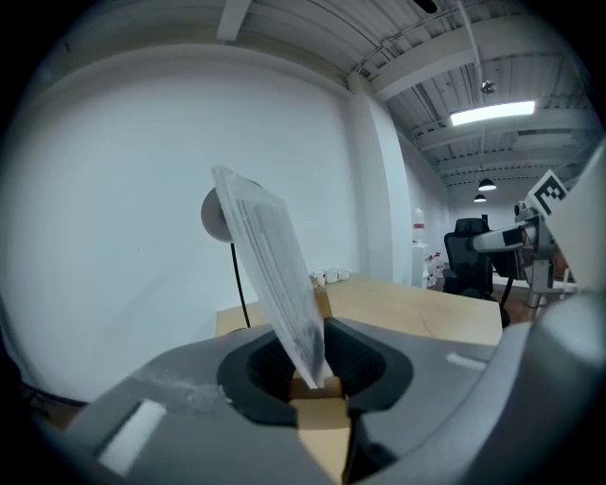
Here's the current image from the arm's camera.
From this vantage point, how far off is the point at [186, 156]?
543 mm or so.
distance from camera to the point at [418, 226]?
The point at [418, 226] sits about 1498 mm away.
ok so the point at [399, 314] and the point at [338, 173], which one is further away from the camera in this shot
The point at [338, 173], I'd say.
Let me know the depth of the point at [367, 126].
The camera is 1055 mm from the point at [367, 126].
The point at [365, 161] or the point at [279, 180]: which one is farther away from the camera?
The point at [365, 161], it's more distant.
